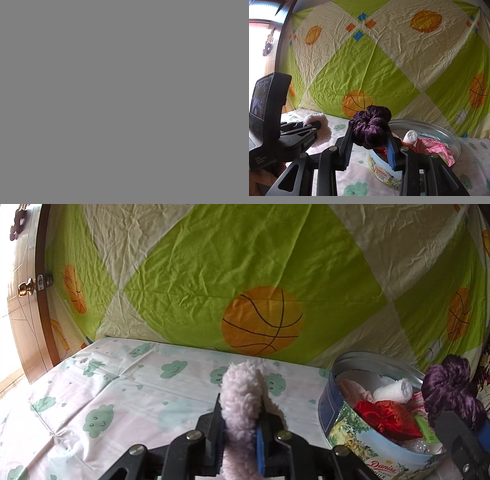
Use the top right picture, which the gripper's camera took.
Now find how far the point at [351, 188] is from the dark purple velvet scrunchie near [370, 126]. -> Approximately 158 millimetres.
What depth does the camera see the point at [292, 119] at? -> Approximately 405 millimetres.
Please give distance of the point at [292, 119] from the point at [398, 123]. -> Approximately 503 millimetres.
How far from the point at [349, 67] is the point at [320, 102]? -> Approximately 245 millimetres.
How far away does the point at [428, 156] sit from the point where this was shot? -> Approximately 64 millimetres.
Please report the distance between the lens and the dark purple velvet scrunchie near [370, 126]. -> Approximately 107 millimetres.
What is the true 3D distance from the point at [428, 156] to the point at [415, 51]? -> Approximately 346 millimetres.
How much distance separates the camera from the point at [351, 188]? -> Approximately 141 millimetres.
